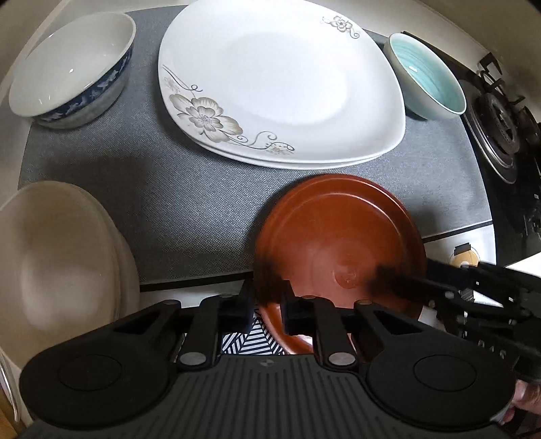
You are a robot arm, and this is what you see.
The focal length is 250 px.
<question>how far away is the spot at pixel x=238, y=358 from the camera in this shot
(in centimeters)</question>
<answer>It's 6.1 centimeters away.</answer>
<question>Given 40 centimeters, is the grey mat @ x=169, y=188 nearer the camera than that? Return a boolean.</question>
<answer>true</answer>
<question>How far is the spot at pixel x=449, y=207 to the spot at pixel x=238, y=340 (centimeters)?</question>
<answer>Just about 23.6 centimeters.</answer>
